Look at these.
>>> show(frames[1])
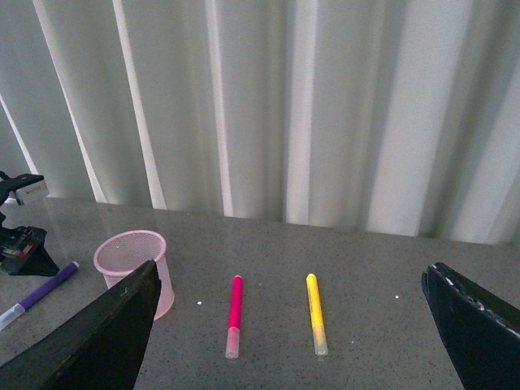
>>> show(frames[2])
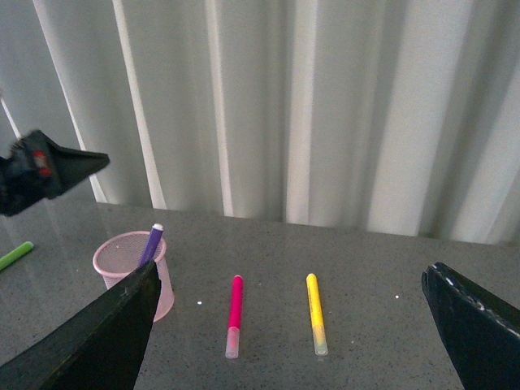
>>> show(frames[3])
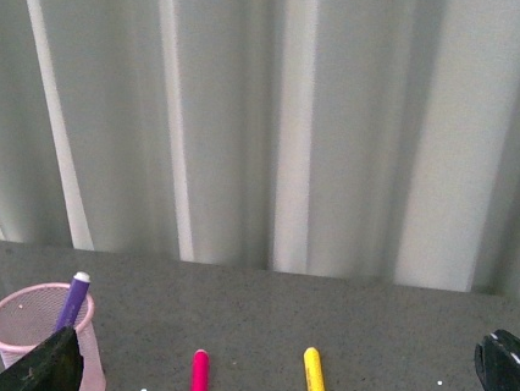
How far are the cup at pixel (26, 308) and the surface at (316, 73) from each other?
0.376 metres.

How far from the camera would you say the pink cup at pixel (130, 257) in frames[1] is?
0.450 metres.

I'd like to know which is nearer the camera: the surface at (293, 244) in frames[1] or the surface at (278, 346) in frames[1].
The surface at (278, 346) in frames[1].

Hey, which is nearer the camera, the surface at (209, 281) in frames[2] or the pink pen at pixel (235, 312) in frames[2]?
The pink pen at pixel (235, 312) in frames[2].

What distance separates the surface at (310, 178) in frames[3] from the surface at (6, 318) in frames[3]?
0.361 metres.

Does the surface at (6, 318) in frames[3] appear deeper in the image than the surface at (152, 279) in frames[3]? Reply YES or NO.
NO.

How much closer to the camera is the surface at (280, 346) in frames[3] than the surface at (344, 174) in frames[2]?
0.090 metres.

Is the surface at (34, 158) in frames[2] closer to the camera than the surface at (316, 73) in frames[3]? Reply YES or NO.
YES.

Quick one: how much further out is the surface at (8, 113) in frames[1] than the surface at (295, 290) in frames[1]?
0.156 metres.

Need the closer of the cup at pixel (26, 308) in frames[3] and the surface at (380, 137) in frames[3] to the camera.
The cup at pixel (26, 308) in frames[3].

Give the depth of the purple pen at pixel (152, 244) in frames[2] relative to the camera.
0.395 metres.

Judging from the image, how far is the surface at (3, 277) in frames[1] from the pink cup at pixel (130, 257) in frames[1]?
0.262 metres.

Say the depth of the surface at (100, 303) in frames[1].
0.078 metres.

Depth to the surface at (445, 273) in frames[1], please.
0.089 metres.

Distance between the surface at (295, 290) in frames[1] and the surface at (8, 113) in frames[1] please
0.667 metres.

